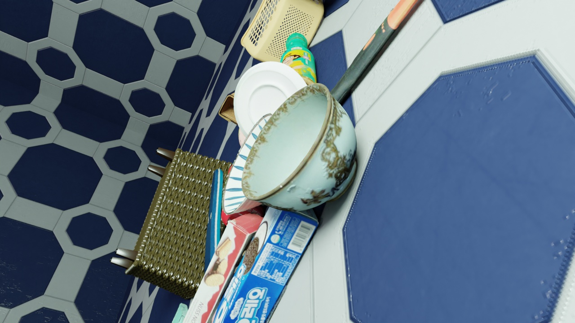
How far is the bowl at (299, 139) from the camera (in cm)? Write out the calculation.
Endpoints: (301, 88), (301, 211)
True span ~ 15.0 cm
Span in the image = 211 - 88 = 123 px
Focal length ~ 410 px
Depth = focal length * true span / span in the image = 410 * 15.0 / 123 = 50.0 cm
